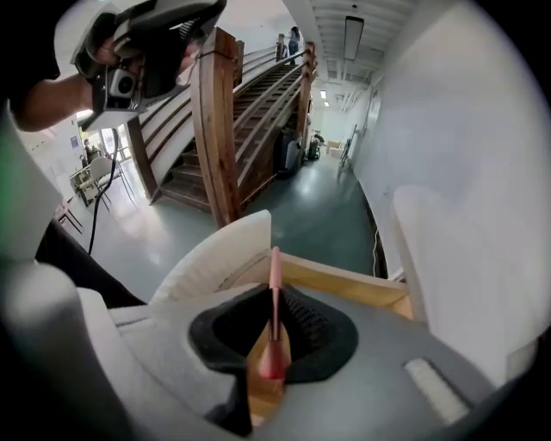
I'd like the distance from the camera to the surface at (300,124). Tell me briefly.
The surface at (300,124) lies at roughly 2.23 m from the camera.
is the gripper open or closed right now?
It looks closed, with the black fingertips together around a thin pink object.
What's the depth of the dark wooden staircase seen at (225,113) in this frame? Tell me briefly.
Looking through the camera, the dark wooden staircase seen at (225,113) is about 0.57 m away.
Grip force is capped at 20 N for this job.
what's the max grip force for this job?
The grip force cap is 20 N.
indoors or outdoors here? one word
Indoors
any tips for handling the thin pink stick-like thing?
Grip it gently near the middle and keep it upright so it doesn't slip or snap.
